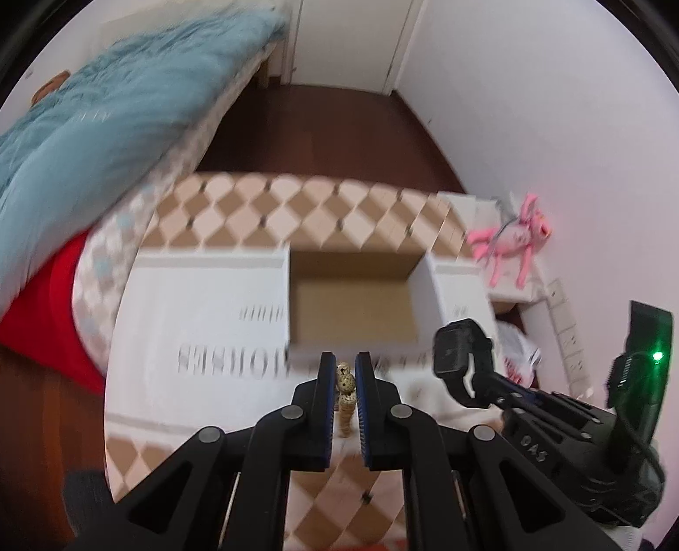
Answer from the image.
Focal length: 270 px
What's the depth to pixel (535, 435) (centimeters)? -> Approximately 9.2 centimeters
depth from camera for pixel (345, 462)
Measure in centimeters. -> Approximately 24.5 centimeters
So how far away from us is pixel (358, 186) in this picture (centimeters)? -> Approximately 47.6 centimeters
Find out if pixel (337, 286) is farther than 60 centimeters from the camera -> No
